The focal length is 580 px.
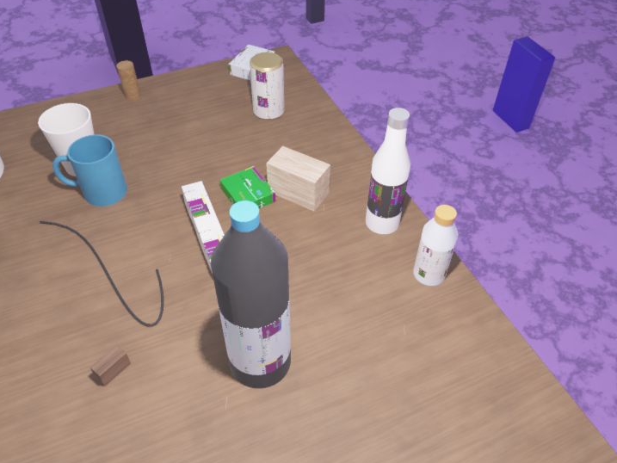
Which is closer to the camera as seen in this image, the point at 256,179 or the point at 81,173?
the point at 81,173

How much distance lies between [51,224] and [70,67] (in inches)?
68.20

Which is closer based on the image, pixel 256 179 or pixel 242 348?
pixel 242 348

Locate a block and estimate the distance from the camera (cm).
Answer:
[110,365], 78.9 cm

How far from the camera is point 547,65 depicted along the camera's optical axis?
79.13 inches

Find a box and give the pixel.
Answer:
(248,188)

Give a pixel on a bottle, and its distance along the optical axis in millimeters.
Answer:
[436, 247], 852 millimeters

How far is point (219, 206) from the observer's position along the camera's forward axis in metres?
1.034

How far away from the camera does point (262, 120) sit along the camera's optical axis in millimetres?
1199

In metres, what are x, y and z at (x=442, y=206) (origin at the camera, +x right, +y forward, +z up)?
(0.196, 0.838, 0.036)

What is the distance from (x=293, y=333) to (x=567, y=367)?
1022mm

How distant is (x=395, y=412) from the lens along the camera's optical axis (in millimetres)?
779

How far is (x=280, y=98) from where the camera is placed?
1.175m

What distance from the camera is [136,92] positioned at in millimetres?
1234

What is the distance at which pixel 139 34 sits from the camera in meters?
2.266

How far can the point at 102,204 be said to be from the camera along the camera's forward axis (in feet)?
3.369

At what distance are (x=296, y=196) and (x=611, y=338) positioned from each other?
1.112m

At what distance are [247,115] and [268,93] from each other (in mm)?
85

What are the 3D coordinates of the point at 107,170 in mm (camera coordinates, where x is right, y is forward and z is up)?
(-341, 984, 103)

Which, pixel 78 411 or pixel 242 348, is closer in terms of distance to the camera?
pixel 242 348
